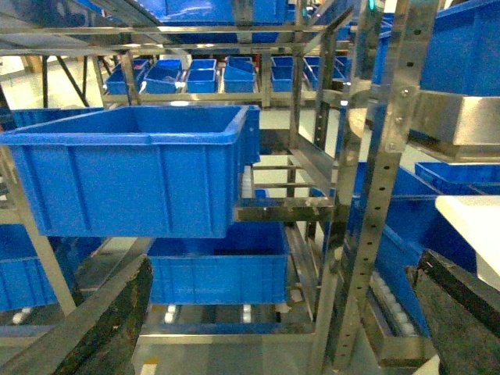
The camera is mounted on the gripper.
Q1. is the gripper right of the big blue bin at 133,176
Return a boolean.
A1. true

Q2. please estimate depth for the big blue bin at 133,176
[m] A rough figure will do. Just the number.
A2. 0.46

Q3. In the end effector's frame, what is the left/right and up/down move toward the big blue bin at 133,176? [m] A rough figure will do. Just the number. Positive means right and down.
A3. [-0.19, 0.14]

